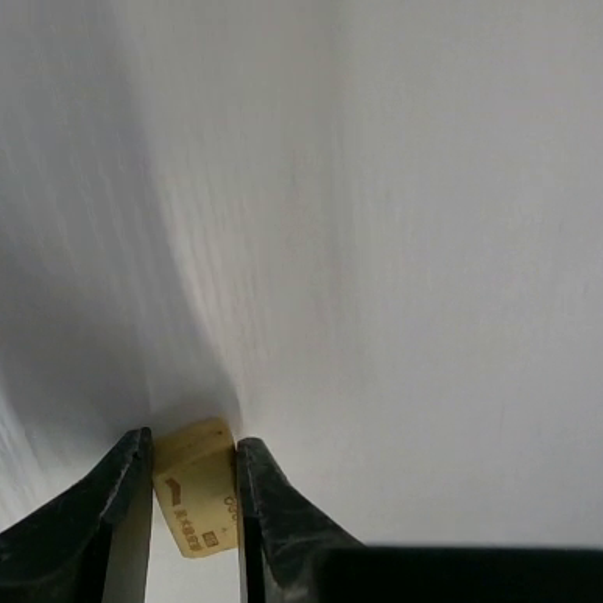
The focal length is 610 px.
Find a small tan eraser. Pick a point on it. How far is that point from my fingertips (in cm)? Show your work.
Where the fingertips would meet: pixel (196, 449), depth ≈ 14.9 cm
Small tan eraser: pixel (197, 494), depth ≈ 14.1 cm
Forward = object depth - fingertip depth = 14.1 - 14.9 = -0.8 cm
Right of the fingertips ≈ 0.0 cm
Down from the fingertips ≈ 1.0 cm
Distance = √(forward² + right² + down²) = √((-0.8)² + 0.0² + 1.0²) = 1.3 cm
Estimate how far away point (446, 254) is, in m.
0.145
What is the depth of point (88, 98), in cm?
10.9
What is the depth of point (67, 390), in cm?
13.6
